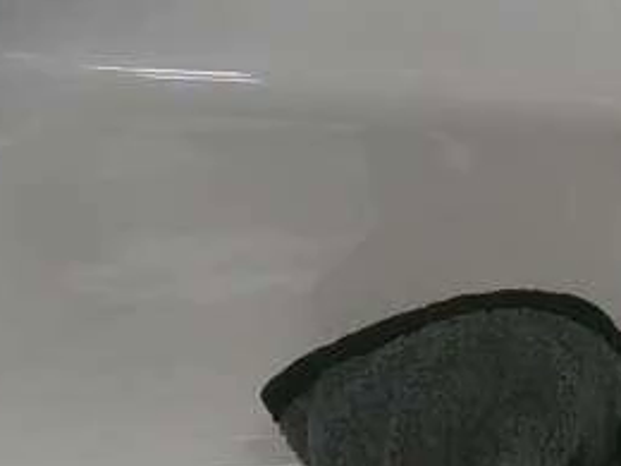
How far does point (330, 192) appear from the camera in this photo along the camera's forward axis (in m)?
0.234

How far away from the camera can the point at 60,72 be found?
0.798 ft

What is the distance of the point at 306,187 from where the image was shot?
0.770 feet

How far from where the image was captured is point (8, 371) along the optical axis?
27.6 centimetres

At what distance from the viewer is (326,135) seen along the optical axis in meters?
0.230

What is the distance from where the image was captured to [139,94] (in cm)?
23.9

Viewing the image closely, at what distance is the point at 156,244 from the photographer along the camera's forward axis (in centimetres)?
25.0

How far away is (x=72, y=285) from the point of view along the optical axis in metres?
0.261

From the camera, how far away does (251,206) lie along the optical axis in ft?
0.785

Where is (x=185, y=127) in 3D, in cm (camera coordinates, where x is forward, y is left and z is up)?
(23.7, 2.9, 2.5)

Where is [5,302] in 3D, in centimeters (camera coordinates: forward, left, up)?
(26.7, 8.2, -2.0)

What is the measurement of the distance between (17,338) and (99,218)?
4.7cm

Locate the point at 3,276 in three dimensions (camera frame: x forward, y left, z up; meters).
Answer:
(0.264, 0.081, -0.012)
